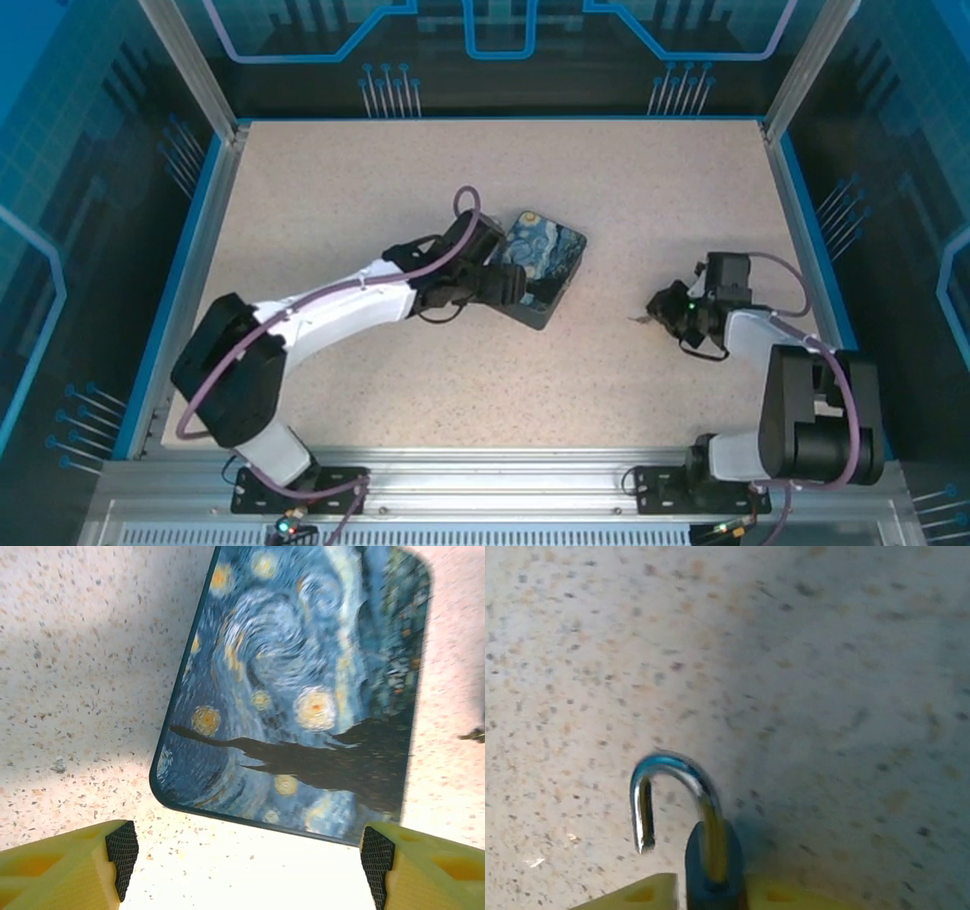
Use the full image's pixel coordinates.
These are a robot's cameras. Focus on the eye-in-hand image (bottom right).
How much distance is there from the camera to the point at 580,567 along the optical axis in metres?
0.116

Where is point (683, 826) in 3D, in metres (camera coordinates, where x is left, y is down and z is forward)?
(0.011, 0.026, 0.111)

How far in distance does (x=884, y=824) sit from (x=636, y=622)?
0.075 metres

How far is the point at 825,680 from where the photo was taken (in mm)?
86

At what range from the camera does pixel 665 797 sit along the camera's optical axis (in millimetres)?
113

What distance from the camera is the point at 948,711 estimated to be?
7.6cm

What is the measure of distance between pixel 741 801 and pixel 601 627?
0.200 feet

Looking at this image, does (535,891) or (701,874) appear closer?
(701,874)

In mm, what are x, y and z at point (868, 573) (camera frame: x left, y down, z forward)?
(-26, -28, 79)

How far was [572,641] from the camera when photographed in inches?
4.82

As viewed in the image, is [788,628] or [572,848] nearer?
[788,628]

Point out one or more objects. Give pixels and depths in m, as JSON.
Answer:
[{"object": "padlock", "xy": [711, 847], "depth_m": 0.081}]

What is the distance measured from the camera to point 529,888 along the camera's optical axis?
15.5 cm

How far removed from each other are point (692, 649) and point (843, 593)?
0.036 metres

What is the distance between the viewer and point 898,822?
3.27 inches

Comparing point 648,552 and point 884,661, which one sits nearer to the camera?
point 884,661

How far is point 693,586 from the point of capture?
0.099 metres

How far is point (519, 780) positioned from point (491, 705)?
2.9 centimetres
